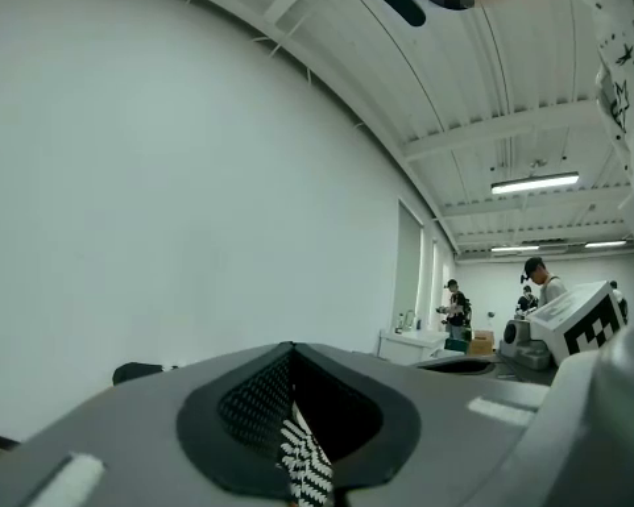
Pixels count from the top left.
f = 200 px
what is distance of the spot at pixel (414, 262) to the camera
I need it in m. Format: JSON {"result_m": 2.96}
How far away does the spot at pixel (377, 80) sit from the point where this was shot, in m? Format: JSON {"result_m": 1.37}
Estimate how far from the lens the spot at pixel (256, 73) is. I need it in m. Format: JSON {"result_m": 0.98}
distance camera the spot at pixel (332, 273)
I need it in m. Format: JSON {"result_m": 1.37}
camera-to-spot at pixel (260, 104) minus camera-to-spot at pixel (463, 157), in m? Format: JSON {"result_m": -1.06}
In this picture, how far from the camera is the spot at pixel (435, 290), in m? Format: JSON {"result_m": 3.76}
